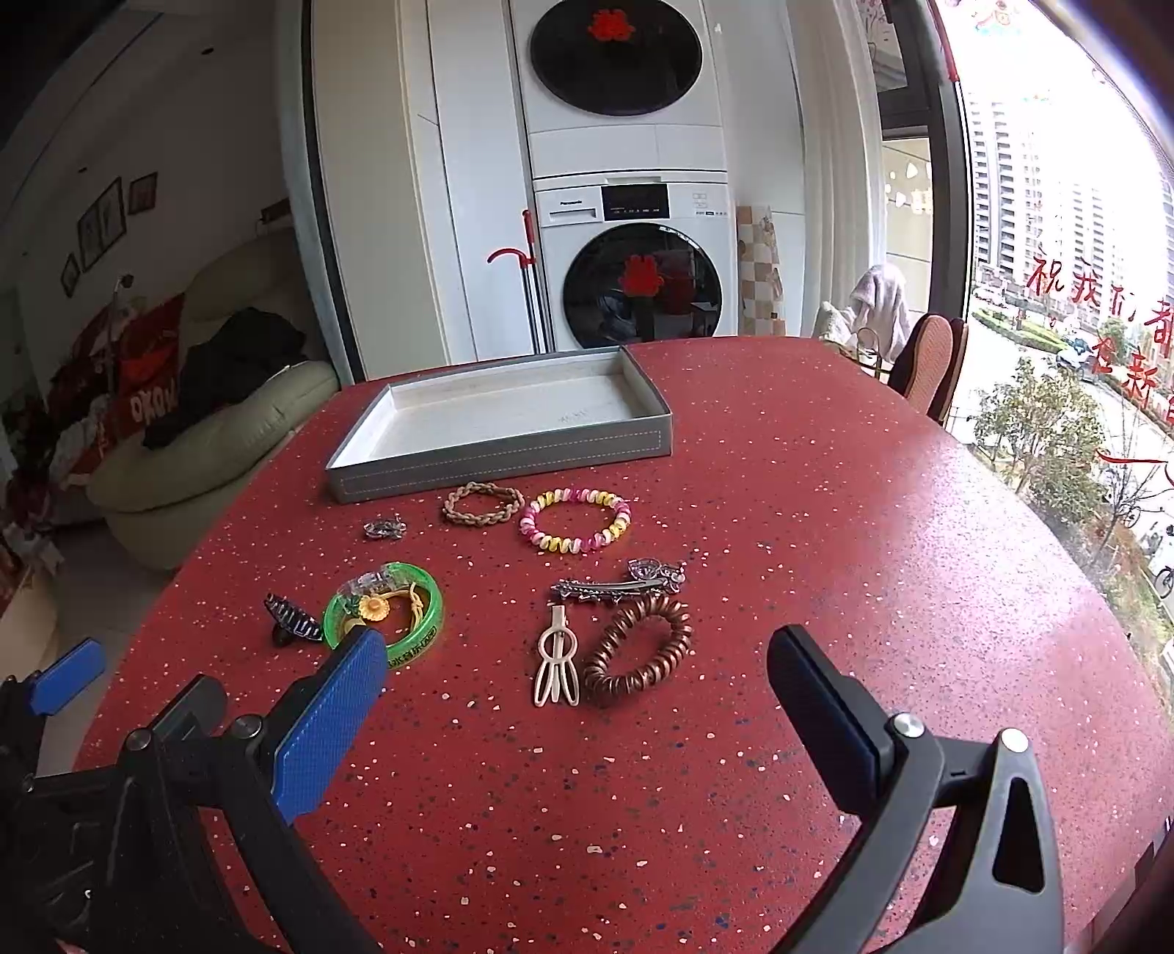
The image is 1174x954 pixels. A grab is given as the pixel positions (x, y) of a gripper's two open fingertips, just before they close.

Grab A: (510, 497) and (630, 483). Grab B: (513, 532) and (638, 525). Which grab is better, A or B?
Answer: B

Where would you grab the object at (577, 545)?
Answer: [[508, 533], [641, 514]]

